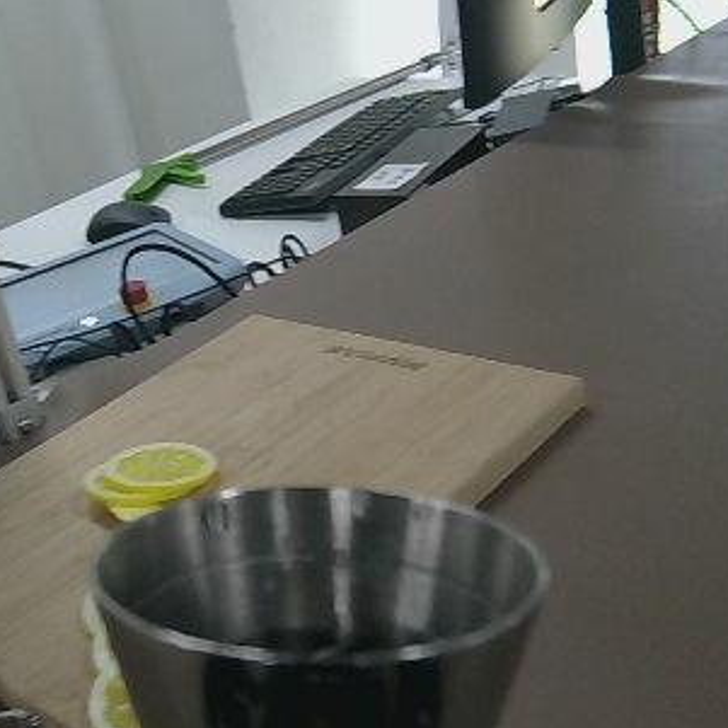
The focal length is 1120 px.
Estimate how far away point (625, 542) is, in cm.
49.1
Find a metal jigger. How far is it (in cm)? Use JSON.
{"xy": [313, 598], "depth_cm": 14.7}
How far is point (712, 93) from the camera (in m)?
1.083
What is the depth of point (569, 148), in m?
1.010
